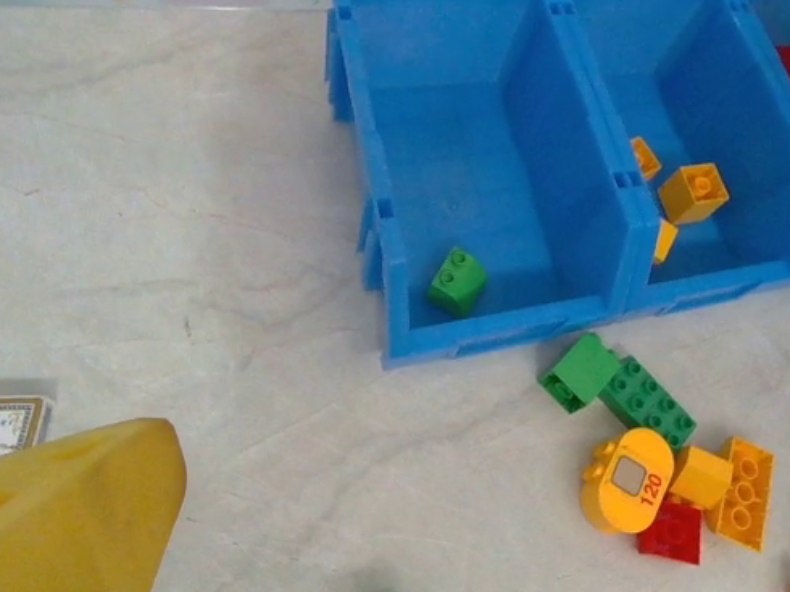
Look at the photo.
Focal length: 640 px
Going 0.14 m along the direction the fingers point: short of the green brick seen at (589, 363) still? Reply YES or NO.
YES
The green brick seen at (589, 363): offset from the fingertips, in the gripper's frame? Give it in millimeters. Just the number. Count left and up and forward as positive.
(-62, -194, 256)
